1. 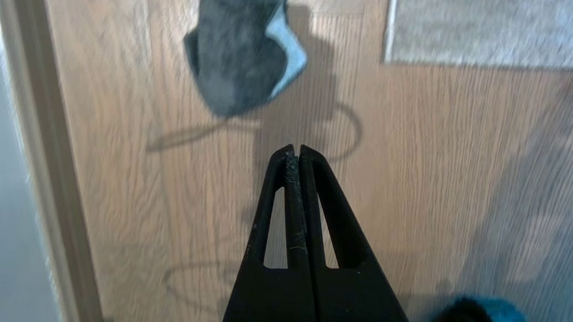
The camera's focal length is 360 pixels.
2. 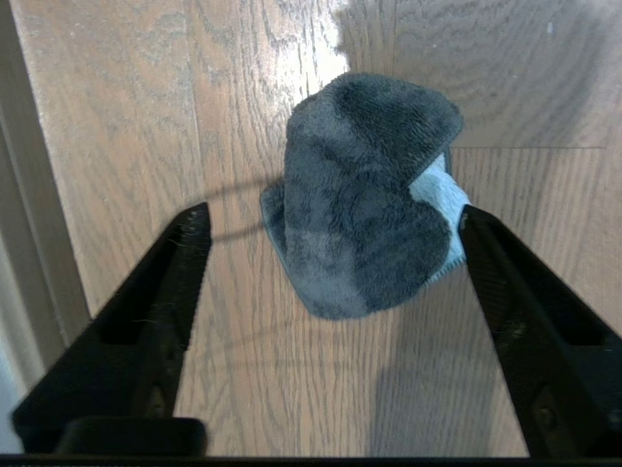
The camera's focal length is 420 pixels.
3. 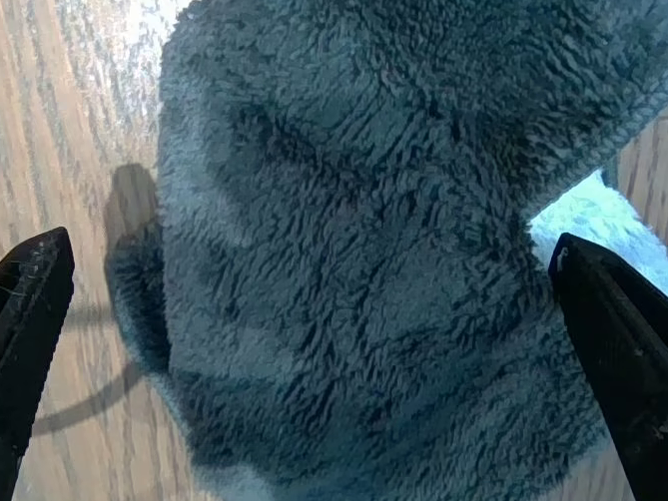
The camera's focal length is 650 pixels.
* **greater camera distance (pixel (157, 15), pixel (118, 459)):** Pixel (118, 459).
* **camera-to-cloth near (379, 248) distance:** 125 millimetres.
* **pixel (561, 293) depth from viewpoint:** 131 millimetres.
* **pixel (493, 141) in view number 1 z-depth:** 509 millimetres.
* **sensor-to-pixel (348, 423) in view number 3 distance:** 141 millimetres.
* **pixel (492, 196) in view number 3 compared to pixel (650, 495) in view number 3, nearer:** Pixel (650, 495) in view number 3.
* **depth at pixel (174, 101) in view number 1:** 461 millimetres.
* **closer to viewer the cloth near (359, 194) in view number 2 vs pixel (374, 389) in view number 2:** The cloth near (359, 194) in view number 2.
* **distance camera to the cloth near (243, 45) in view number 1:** 407 millimetres.
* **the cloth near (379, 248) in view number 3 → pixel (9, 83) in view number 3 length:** 100 millimetres.
